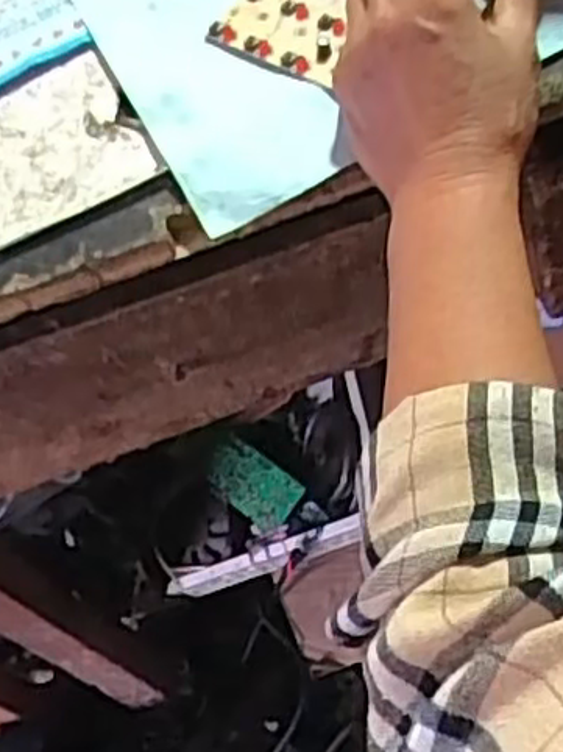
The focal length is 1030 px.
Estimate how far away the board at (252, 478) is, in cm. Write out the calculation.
Endpoints: (213, 453), (290, 515)
True size ≈ 9.3 cm
Size in the image = √((290 - 213)² + (515 - 453)²) = 99 px
Distance = focal length · true size / size in the image = 1030 · 9.3 / 99 = 96.8 cm
